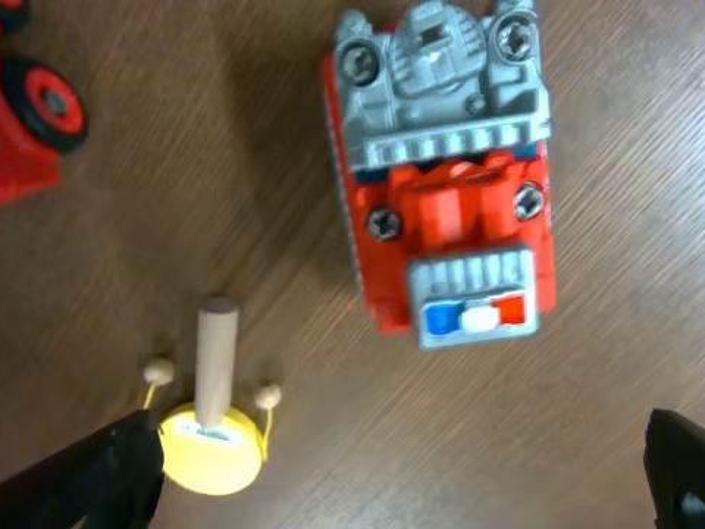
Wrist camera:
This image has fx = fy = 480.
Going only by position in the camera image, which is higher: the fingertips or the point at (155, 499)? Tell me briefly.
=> In the camera image, the fingertips appear higher than the point at (155, 499).
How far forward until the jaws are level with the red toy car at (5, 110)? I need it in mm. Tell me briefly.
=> Around 81 mm forward.
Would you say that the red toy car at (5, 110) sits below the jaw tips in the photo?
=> No.
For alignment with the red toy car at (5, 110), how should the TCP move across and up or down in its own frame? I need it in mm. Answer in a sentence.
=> Go 121 mm left and 53 mm up.
